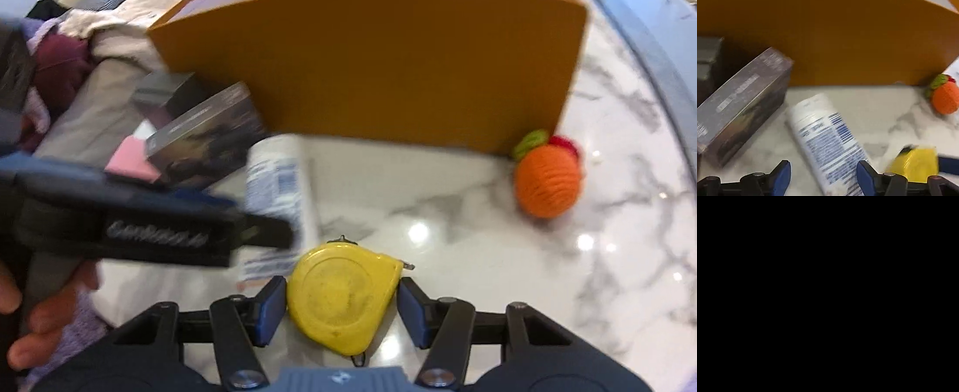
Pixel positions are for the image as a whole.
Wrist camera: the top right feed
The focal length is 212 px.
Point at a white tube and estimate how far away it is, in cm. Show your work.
Position in the image: (827, 147)
Opposite edges: (812, 171), (861, 146)
Size in pixels = sqrt((861 - 812)**2 + (171 - 146)**2) = 55 px
Physical size ~ 4.4 cm
Depth = focal length * physical size / size in pixels = 212 * 4.4 / 55 = 17.0 cm
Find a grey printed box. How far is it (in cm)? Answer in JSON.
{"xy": [742, 110], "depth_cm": 12.0}
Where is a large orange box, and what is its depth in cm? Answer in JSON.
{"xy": [824, 34], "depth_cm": 14.8}
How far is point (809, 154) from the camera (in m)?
0.158
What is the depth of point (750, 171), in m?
0.157
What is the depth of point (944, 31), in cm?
16.5
